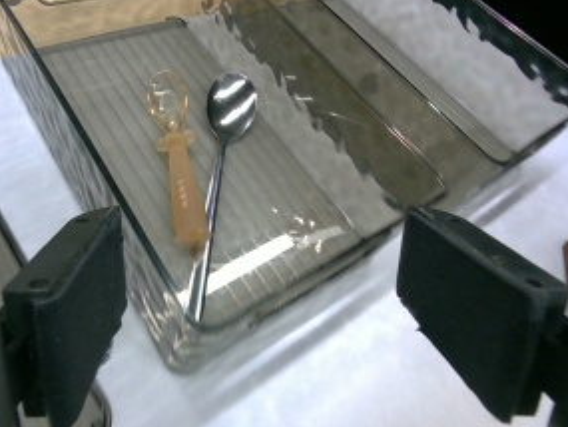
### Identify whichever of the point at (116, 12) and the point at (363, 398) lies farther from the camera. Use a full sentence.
From the camera's viewpoint, the farther of the point at (116, 12) and the point at (363, 398) is the point at (116, 12).

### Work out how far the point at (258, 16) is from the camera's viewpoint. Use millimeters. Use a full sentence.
The point at (258, 16) has a depth from the camera of 289 mm.

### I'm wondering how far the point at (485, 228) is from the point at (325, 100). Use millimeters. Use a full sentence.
The point at (485, 228) lies at a distance from the point at (325, 100) of about 159 mm.

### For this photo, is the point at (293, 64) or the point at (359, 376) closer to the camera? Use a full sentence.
Of the point at (359, 376) and the point at (293, 64), the one nearer the lens is the point at (359, 376).

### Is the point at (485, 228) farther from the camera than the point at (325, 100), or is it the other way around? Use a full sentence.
Ranking the point at (485, 228) and the point at (325, 100) by depth, the farther comes out as the point at (485, 228).

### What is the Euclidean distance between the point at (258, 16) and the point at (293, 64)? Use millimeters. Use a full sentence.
The 3D distance between the point at (258, 16) and the point at (293, 64) comes to 44 mm.

